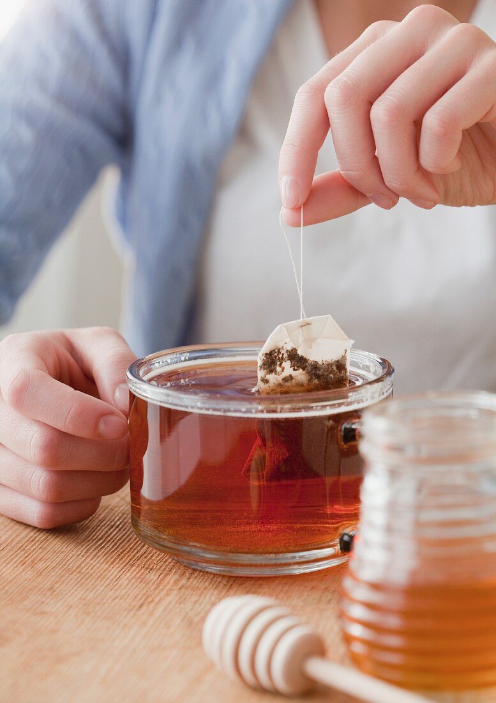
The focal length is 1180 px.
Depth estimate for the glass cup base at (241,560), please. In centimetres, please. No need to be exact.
51 cm
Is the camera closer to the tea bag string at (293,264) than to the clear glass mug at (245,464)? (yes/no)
no
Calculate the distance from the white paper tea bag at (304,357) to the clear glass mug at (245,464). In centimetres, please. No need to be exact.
6 cm
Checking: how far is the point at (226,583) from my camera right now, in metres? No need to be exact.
0.52 m
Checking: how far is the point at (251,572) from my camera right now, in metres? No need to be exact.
0.51 m
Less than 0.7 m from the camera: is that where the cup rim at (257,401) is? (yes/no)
yes
